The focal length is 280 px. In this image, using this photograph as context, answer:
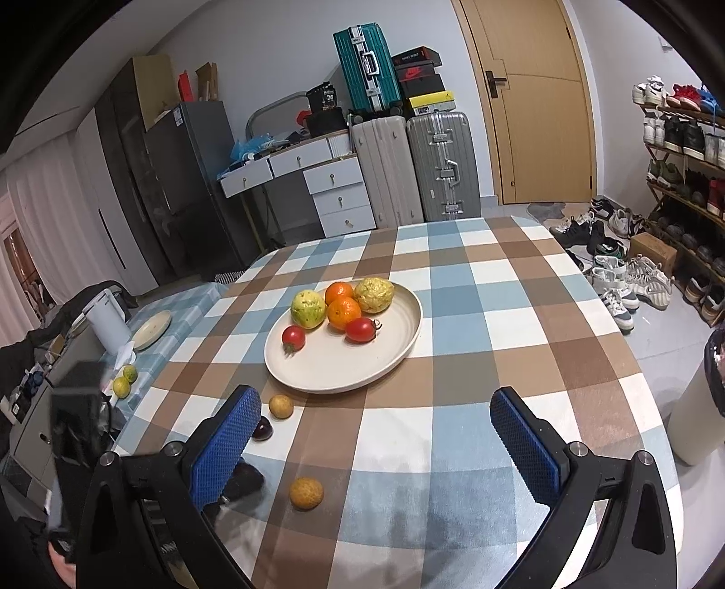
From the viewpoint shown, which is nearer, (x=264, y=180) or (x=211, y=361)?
(x=211, y=361)

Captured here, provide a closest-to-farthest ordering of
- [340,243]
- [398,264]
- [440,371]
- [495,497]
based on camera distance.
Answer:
[495,497]
[440,371]
[398,264]
[340,243]

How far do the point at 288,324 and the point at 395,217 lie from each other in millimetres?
1556

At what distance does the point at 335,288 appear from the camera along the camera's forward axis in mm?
383

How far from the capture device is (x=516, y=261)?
0.411 m

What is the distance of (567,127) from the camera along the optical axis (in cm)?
151.3

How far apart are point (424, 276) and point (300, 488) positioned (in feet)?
1.150

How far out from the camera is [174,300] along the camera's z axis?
944 millimetres

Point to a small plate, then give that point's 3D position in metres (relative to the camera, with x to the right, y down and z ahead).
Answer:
(152, 330), at (-0.799, 0.062, 0.757)

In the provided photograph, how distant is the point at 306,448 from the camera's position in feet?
0.793

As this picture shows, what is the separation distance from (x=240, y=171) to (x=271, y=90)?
794mm

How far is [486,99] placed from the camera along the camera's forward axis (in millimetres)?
1543

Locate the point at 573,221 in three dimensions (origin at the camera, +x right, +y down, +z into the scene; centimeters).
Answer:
(114.6, -53.0, 124.6)

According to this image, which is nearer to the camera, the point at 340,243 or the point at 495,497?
the point at 495,497

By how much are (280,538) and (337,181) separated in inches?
72.51

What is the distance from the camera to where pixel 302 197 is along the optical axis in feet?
6.653

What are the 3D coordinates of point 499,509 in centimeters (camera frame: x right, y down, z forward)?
(9.6, 15.3, 15.9)

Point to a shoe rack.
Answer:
[680, 181]

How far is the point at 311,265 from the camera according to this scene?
56.5 cm
